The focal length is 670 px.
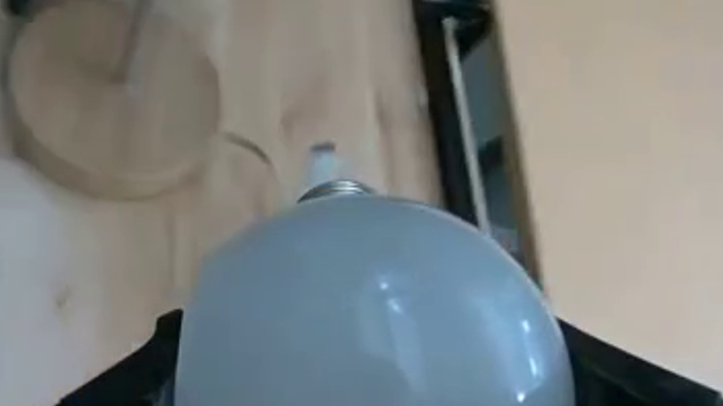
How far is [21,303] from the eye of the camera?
375mm

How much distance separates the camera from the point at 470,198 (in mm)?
568

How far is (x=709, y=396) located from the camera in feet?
0.256

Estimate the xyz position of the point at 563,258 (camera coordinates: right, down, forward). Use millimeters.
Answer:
(186, 52, 636)

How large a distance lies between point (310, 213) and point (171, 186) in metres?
0.370

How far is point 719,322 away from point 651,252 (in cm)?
10.2

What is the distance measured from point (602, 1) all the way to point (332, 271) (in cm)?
87.9

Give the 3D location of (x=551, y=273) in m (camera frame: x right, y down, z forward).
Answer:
(0.171, 0.064, 0.620)

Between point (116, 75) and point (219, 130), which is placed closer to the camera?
point (116, 75)

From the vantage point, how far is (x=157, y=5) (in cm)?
51.3

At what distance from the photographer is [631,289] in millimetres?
664

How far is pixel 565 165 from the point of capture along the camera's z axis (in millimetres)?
695

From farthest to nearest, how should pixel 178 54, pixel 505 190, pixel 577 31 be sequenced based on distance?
pixel 577 31 > pixel 505 190 > pixel 178 54

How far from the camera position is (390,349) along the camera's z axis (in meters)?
0.081

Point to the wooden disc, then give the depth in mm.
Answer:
[116, 114], 419 mm

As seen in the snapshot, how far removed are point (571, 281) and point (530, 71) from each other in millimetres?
238

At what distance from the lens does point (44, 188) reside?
41.1cm

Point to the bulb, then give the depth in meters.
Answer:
(359,388), 0.079 meters

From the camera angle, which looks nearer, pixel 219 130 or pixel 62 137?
pixel 62 137
